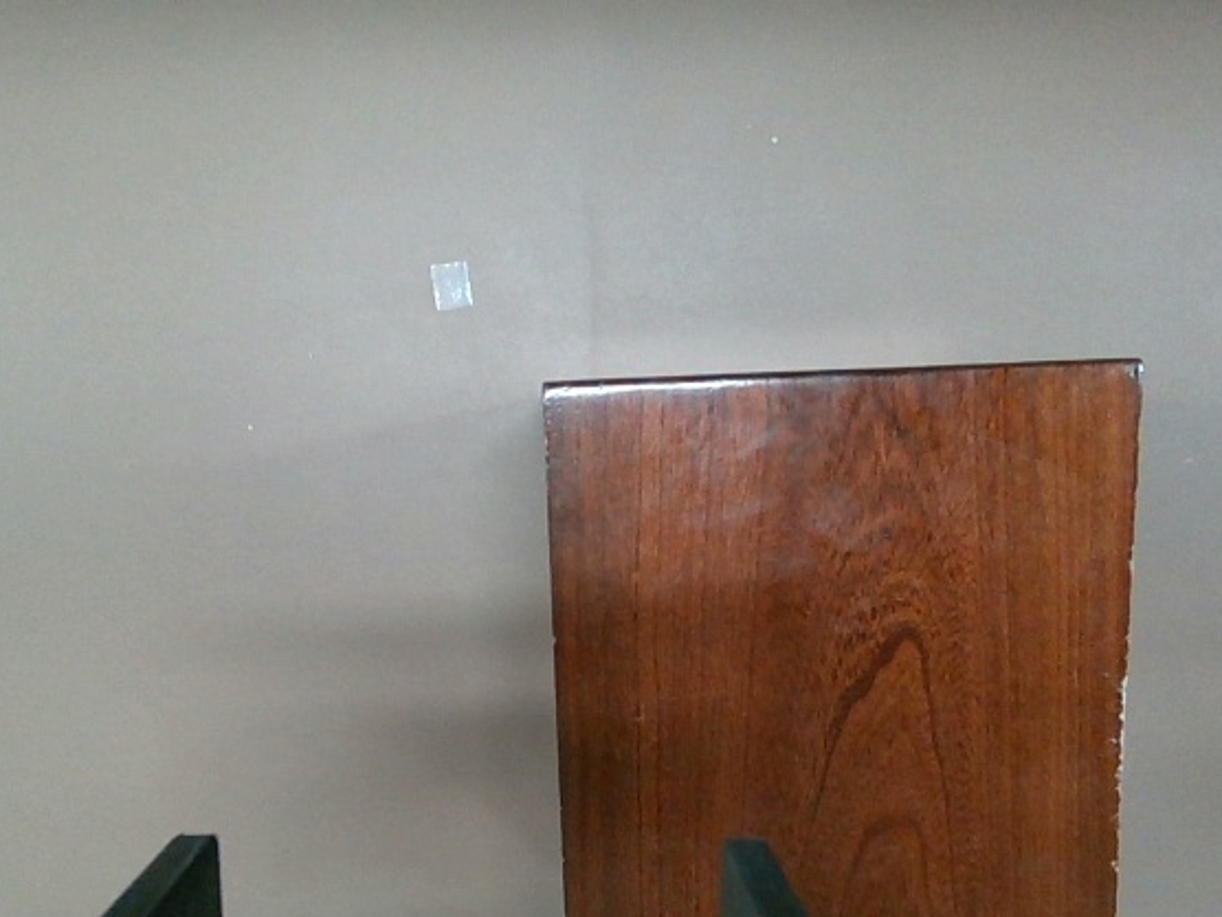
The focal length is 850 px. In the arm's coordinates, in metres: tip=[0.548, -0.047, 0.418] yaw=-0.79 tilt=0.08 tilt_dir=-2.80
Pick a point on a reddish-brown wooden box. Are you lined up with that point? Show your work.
Reddish-brown wooden box: at (849, 704)
Spot straight below the gripper: (530, 532)
Gap right in the image ≈ 0.147 m
Gap up in the image ≈ -0.049 m
Image right, in the arm's axes = (cos(yaw), sin(yaw)) = (cos(-0.79), sin(-0.79)) = (0.704, -0.710)
Image up, in the arm's axes = (-sin(yaw), cos(yaw)) = (0.710, 0.704)
Move = gap right · image right + gap up · image up = 0.147 · (0.704, -0.710) + (-0.049) · (0.710, 0.704) = (0.069, -0.139) m
Goal = tip + move = (0.548, -0.047) + (0.069, -0.139) = (0.617, -0.186) m
Length of the move = √(0.069² + (-0.139)²) = 0.155 m
Lined up (within 0.02 m)? 0.155 ≥ 0.02, so no
